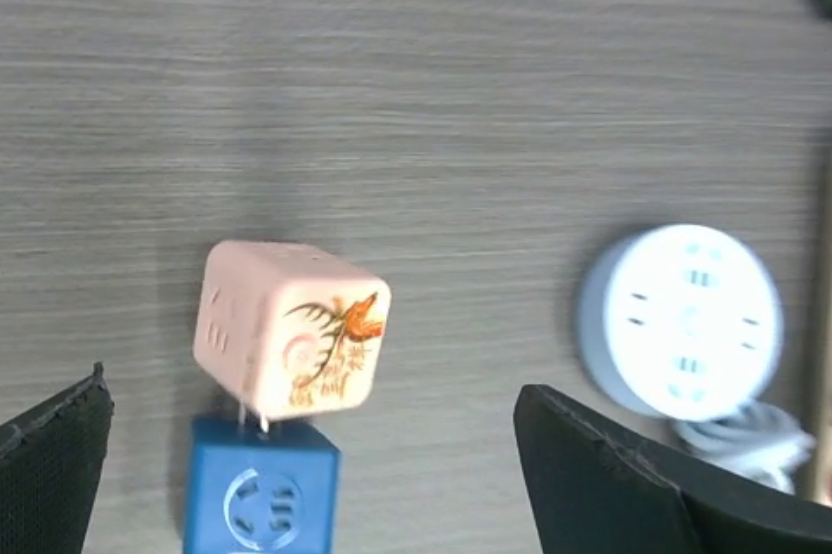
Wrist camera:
Prompt: Is the round white socket near (676,317)'s pixel column index in the image higher than the pale pink cube socket near (292,317)'s?
[a] yes
[b] no
Response: [a]

Prompt: Raising the minimum range of a depth filter until one of the pale pink cube socket near (292,317) or the round white socket near (676,317) is dropped, which goes first?
[a] the round white socket
[b] the pale pink cube socket
Response: [b]

Prompt: With one ping from a sonar on the camera, would it pick up the echo off the pale pink cube socket near (292,317) after the one off the round white socket near (676,317)?
[a] yes
[b] no
Response: [b]

Prompt: If this photo were mirrored horizontally, which would appear on the left, the pale pink cube socket near (292,317) or the round white socket near (676,317)?
[a] the round white socket
[b] the pale pink cube socket
Response: [a]

